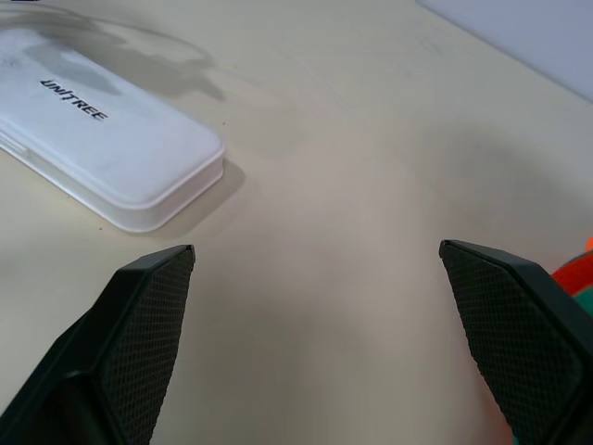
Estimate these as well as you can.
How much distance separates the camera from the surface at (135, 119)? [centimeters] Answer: 22.2 centimeters
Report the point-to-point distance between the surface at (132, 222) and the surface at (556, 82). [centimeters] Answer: 54.9 centimeters
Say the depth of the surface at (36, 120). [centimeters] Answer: 20.2 centimeters
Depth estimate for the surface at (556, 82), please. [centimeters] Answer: 47.7 centimeters
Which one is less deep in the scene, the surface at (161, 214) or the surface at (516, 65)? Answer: the surface at (161, 214)
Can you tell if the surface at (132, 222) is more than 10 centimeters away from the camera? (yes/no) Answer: yes
